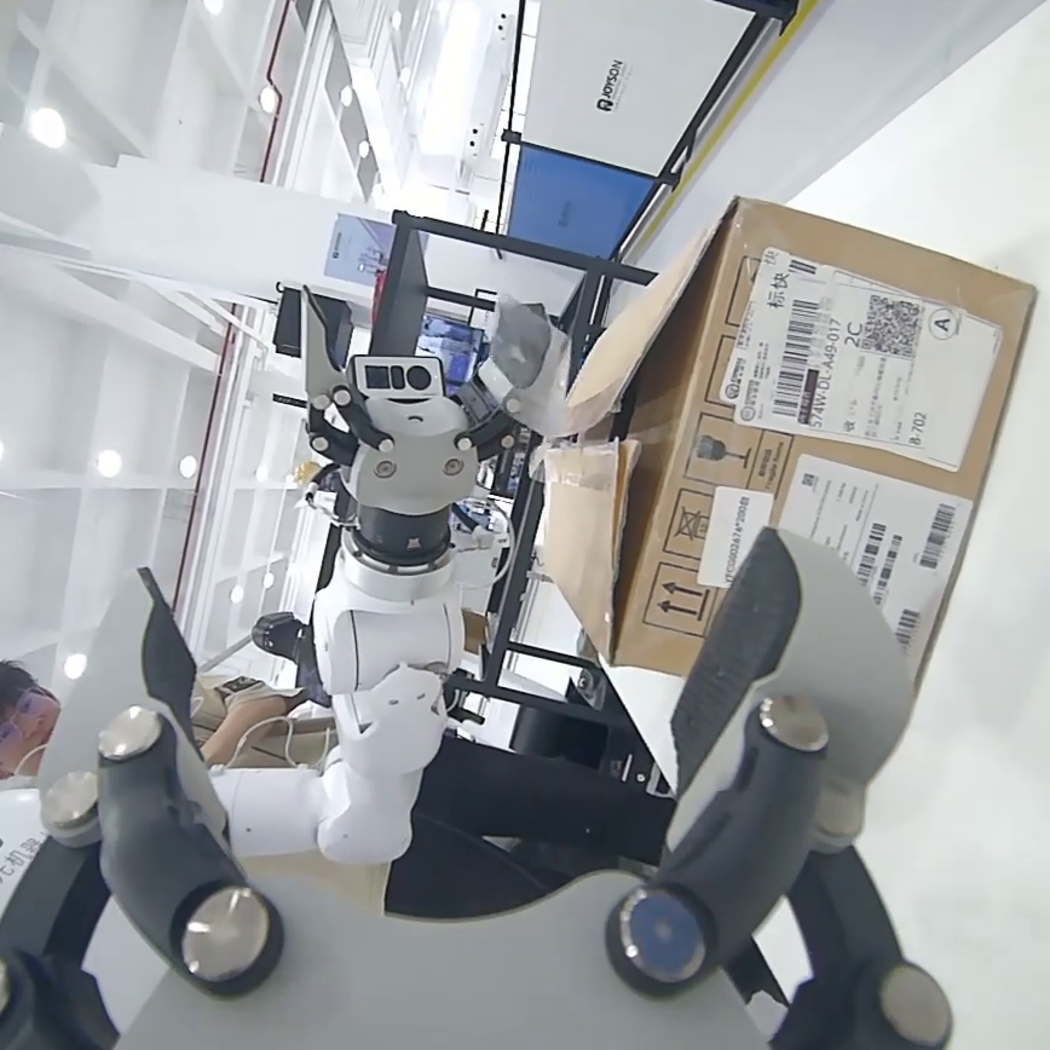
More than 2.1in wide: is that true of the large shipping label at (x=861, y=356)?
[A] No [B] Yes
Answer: [B]
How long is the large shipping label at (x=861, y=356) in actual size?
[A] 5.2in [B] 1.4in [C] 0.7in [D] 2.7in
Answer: [A]
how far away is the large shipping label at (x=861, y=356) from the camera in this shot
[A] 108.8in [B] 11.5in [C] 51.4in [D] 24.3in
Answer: [B]
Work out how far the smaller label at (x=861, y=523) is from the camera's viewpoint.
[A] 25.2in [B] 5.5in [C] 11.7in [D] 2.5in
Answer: [C]
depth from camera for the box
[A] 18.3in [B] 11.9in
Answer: [B]
